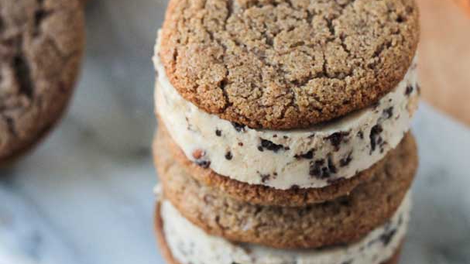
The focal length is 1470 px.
Need the golden brown cookie at 286,217's length. Give it in cm. A rough figure will do. Answer in JSON.
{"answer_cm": 7}

What's the distance from my viewpoint to the top cookie at 287,34 (cm)? A rough figure will do. Answer in JSON.
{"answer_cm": 41}

